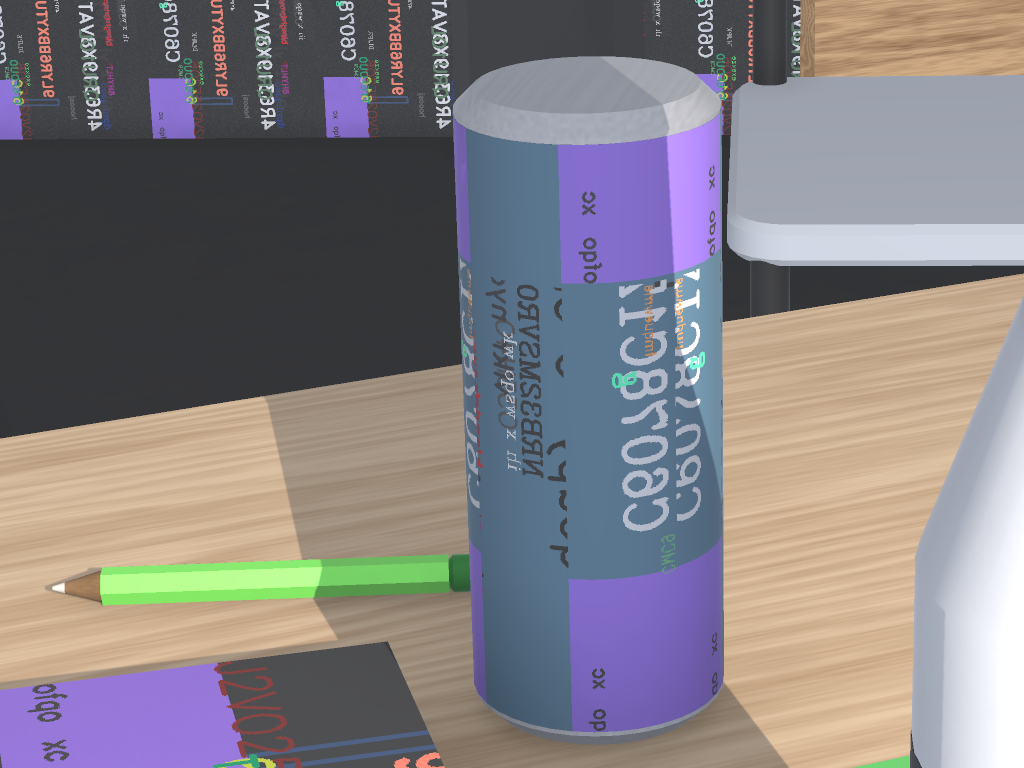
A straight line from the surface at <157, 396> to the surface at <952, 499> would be 273.0 cm long.
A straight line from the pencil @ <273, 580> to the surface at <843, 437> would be 17.0 cm long.
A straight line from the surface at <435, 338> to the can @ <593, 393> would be 261.3 cm long.
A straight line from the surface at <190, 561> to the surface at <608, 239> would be 18.0 cm long.
